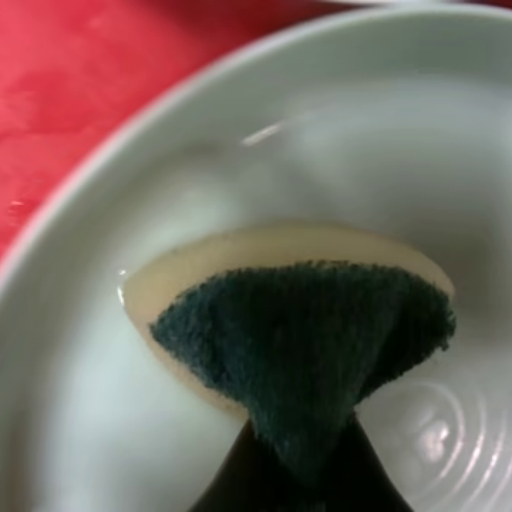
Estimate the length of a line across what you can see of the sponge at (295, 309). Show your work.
Physical size: about 4.0 cm
Endpoints: (217, 236), (377, 387)
Size in the image = sqrt((377 - 217)^2 + (387 - 236)^2) = 220 px
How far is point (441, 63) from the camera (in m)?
0.093
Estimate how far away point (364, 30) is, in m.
0.087
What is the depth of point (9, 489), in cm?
8.3
